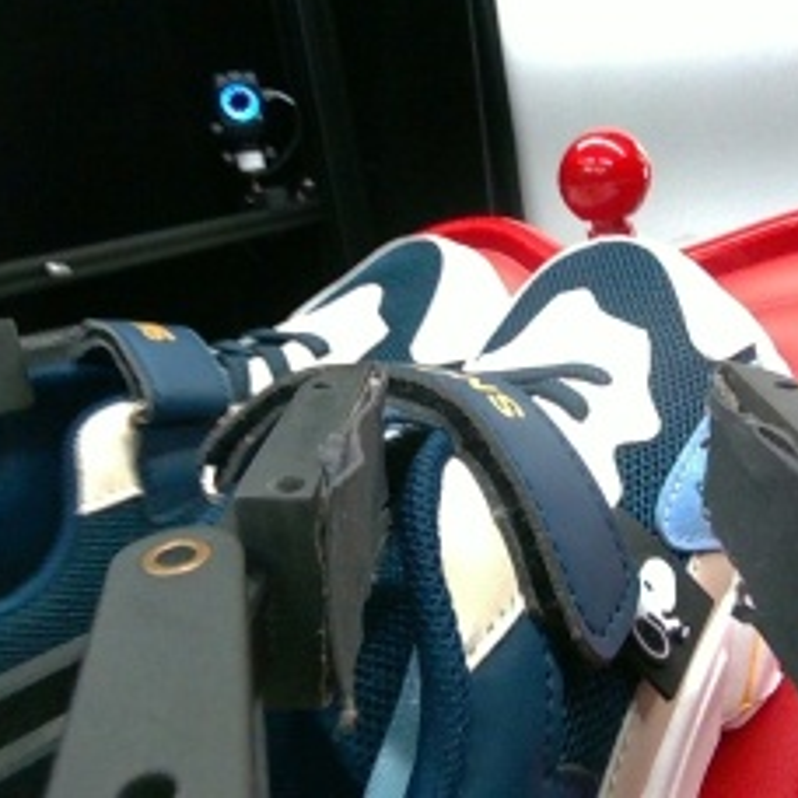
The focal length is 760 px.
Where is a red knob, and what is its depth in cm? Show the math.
Pixel: (603, 162)
Edge pixels: (561, 183), (649, 183)
Apparent size = 649 - 561 = 88 px
Physical size ≈ 2.9 cm
Distance from the camera = focal length × physical size / apparent size = 760 × 2.9 / 88 = 25.0 cm
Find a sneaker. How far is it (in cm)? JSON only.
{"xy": [131, 411], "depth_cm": 18.2}
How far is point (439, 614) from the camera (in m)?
0.105
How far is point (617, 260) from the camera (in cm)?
19.7
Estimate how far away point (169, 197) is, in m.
1.210
